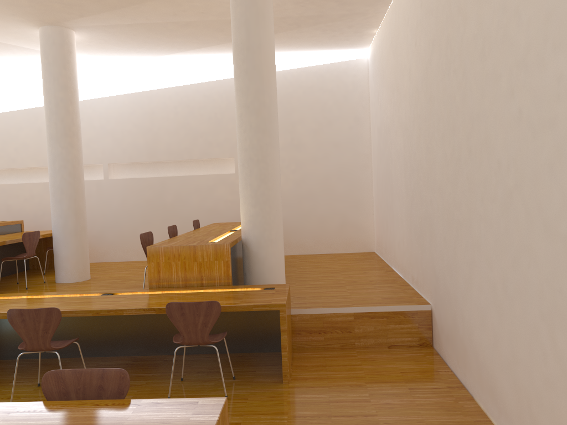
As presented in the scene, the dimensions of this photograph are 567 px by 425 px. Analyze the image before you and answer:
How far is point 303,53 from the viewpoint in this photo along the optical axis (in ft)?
25.8

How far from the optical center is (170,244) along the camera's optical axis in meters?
4.57

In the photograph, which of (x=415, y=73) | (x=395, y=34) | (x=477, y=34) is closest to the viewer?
(x=477, y=34)

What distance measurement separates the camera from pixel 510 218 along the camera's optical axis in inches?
101

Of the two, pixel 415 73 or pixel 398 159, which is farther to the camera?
pixel 398 159

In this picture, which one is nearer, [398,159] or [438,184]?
[438,184]

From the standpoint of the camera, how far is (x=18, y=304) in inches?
158

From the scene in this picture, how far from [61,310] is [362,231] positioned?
17.1ft

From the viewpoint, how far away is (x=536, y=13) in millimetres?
2178

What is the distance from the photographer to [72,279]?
632 centimetres

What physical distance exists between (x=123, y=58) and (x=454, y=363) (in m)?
6.54

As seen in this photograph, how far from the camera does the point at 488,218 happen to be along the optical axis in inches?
113

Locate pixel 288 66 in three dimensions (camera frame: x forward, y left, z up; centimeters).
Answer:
(803, -9, 240)

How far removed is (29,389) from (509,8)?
13.5 feet

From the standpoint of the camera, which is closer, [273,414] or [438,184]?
[273,414]

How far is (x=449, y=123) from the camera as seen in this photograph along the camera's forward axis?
141 inches

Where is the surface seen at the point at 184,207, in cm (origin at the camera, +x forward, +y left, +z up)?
(811, 164, 9)

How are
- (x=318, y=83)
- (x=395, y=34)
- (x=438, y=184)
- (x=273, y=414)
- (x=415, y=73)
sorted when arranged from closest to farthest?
(x=273, y=414)
(x=438, y=184)
(x=415, y=73)
(x=395, y=34)
(x=318, y=83)

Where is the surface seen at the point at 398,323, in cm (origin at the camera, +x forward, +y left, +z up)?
(434, -102, -98)

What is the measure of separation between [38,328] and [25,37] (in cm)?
487

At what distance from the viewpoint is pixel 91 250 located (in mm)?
8224

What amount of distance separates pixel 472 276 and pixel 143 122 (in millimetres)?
6315

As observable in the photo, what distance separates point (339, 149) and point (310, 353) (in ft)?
14.2
